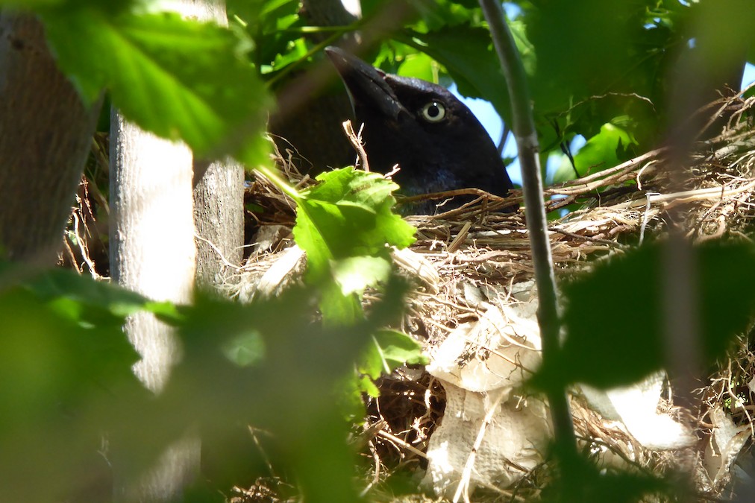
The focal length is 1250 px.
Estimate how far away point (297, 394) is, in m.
0.195
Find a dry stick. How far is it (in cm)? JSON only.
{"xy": [722, 189], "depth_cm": 41.0}
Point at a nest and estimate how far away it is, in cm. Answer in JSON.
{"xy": [577, 240], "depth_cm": 41.5}
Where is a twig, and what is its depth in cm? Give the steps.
Position in the image: (475, 448)
Endpoints: (455, 502), (506, 387)
Apparent size = sqrt((506 - 455)**2 + (502 - 387)**2) = 126 px
Real size ~ 3.4 cm
Distance from the camera = focal length * real size / apparent size = 1250 * 3.4 / 126 = 33.7 cm
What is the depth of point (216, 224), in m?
0.383
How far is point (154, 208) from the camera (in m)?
0.301
